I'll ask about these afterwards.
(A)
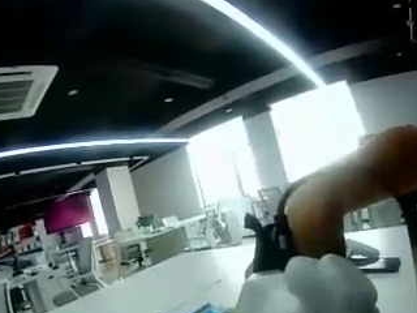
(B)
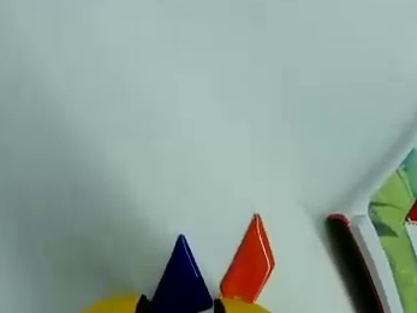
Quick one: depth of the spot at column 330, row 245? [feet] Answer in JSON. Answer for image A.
{"estimate_ft": 0.5}
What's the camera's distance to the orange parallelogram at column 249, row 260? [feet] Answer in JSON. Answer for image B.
{"estimate_ft": 0.4}
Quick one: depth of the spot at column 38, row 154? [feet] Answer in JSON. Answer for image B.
{"estimate_ft": 0.4}
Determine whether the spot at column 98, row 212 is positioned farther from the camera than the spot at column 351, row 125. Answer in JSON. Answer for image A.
{"estimate": true}
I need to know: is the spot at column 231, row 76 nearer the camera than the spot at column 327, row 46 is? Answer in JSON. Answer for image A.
{"estimate": false}
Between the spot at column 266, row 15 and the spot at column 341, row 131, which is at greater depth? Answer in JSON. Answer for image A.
{"estimate": "spot at column 341, row 131"}
